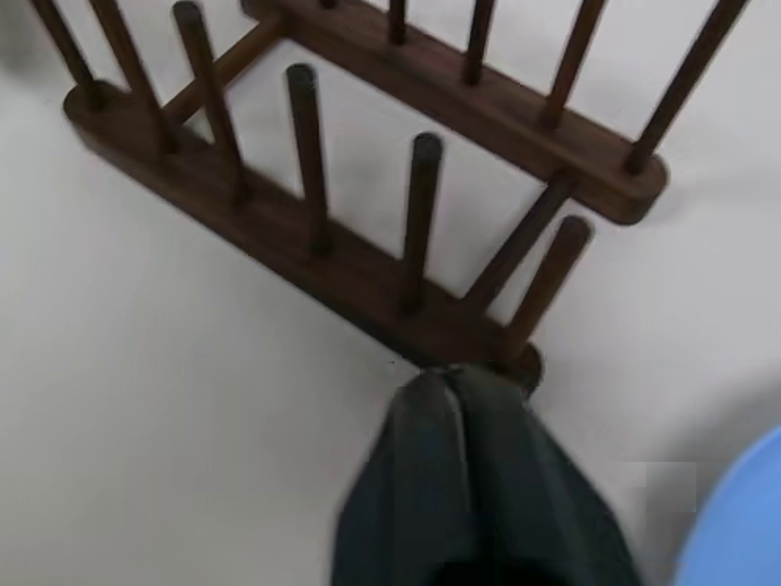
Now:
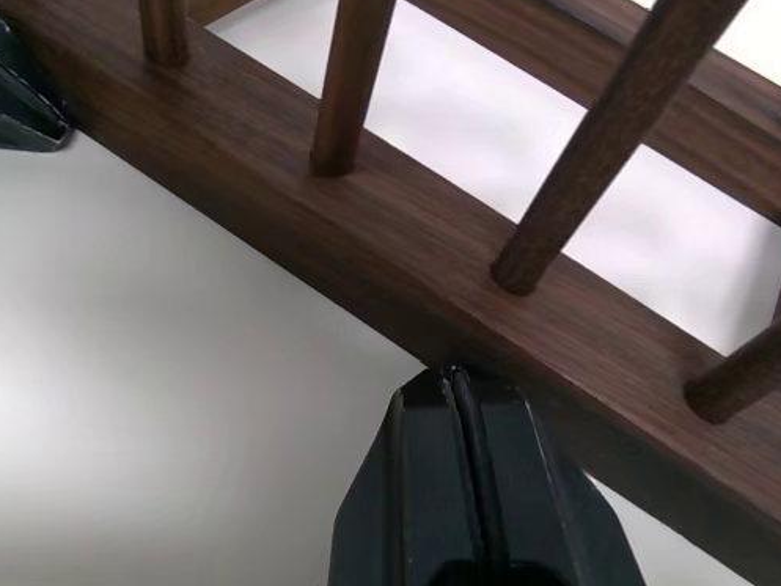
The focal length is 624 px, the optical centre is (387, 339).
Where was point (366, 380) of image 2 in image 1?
[253, 297]
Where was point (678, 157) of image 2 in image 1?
[482, 149]
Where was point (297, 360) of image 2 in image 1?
[223, 289]
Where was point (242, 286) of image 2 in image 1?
[202, 255]
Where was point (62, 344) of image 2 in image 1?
[126, 286]
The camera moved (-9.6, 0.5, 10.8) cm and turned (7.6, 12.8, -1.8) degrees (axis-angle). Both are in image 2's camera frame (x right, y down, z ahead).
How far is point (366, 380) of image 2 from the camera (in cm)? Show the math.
Same point in image 1: (253, 297)
Lens distortion: small
Without the rotation = (253, 297) rotated by (-7.6, -12.8, 1.8) degrees = (97, 373)
Shift in x = 97 − 366 = -269 px
Pixels from centre = 97 − 387 = -290 px
Depth = (focal length × move right − pixels from centre × move ahead) / shift = (624 × (-9.6) − (-290) × 10.8) / (-269) = (-5990.4 − (-3132)) / (-269) = -2858.4 / (-269) = 10.6 cm
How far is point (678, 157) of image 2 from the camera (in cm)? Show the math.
Same point in image 1: (482, 149)
Lens distortion: small
Without the rotation = (482, 149) rotated by (-7.6, -12.8, 1.8) degrees = (345, 239)
Shift in x = 345 − 678 = -333 px
Pixels from centre = 345 − 387 = -42 px
Depth = (focal length × move right − pixels from centre × move ahead) / shift = (624 × (-9.6) − (-42) × 10.8) / (-333) = (-5990.4 − (-453.6)) / (-333) = -5536.8 / (-333) = 16.6 cm
